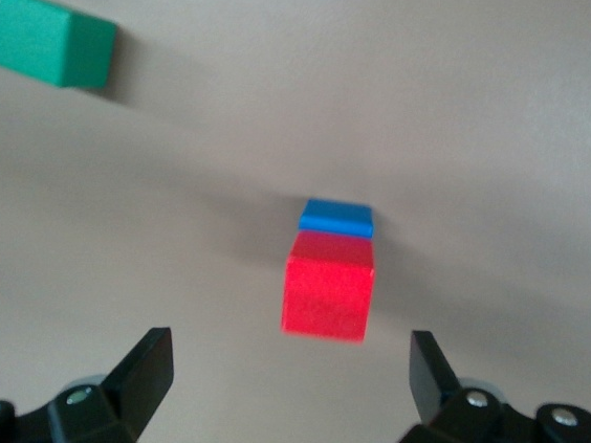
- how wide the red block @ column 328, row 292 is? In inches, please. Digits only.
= 1.9
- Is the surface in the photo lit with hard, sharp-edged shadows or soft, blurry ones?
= Soft, blurry shadows
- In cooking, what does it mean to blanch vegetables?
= It means briefly boiling them and then cooling them quickly in ice water.
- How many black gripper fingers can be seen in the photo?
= There are two black gripper fingers.
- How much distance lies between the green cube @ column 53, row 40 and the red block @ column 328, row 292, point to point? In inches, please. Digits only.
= 9.1
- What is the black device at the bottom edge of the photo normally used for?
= It is used for gripping and picking up objects.
